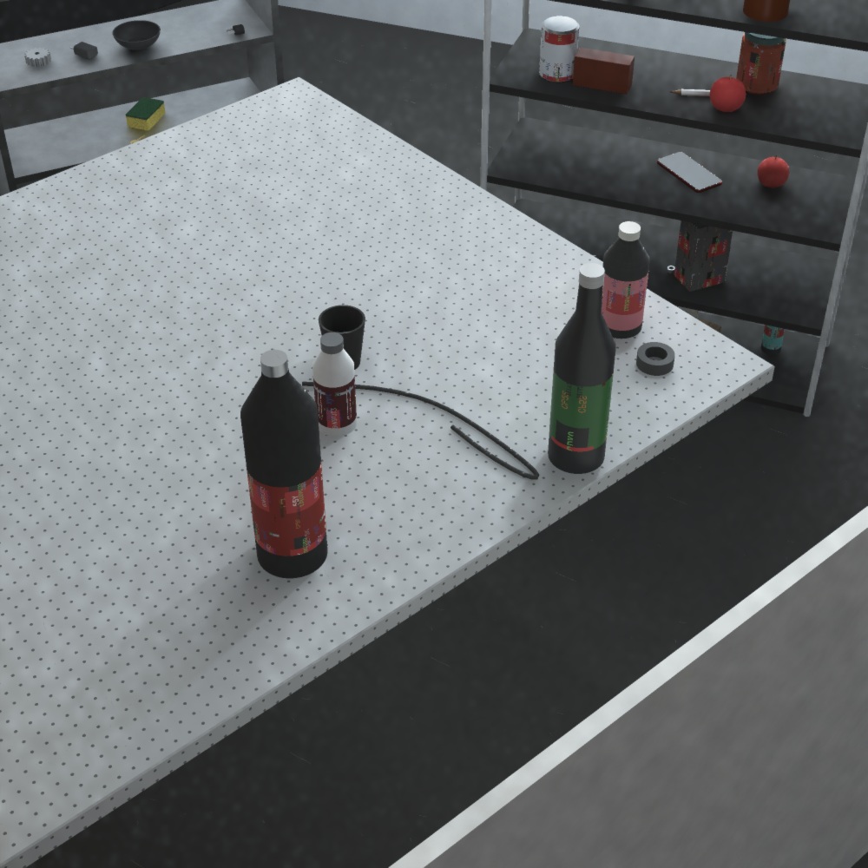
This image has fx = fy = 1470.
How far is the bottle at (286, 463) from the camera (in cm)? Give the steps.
True size ≈ 8.5 cm
Opposite edges: (247, 467), (320, 460)
Size in pixels = √((320 - 247)² + (467 - 460)²) = 73 px
Depth = focal length × true size / size in pixels = 1470 × 8.5 / 73 = 171.2 cm
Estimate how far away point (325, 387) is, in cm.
193.4
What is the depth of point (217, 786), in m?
2.461
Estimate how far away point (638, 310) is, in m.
2.122
